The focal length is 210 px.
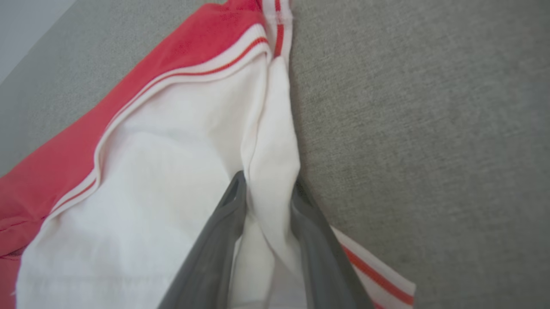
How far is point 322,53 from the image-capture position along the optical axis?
0.328ft

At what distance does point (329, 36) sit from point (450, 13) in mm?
49

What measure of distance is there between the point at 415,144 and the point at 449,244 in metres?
0.038

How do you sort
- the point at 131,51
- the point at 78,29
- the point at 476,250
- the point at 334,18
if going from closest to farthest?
1. the point at 476,250
2. the point at 334,18
3. the point at 131,51
4. the point at 78,29

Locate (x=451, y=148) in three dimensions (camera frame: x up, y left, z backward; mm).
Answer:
(8, -65, -77)

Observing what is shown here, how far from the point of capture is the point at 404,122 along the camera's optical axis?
83mm

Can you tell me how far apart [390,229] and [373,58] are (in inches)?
2.85

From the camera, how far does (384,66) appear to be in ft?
0.292

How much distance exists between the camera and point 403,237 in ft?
0.259

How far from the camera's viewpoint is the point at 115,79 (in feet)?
0.528

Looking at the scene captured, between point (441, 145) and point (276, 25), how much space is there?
0.095m

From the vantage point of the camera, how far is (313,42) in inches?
4.05

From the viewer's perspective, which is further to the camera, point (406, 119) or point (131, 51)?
point (131, 51)

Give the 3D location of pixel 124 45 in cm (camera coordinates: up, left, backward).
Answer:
(10.1, 12.2, -16.6)

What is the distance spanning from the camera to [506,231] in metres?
0.068

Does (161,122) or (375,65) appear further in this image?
(161,122)

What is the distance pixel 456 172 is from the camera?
0.075 metres
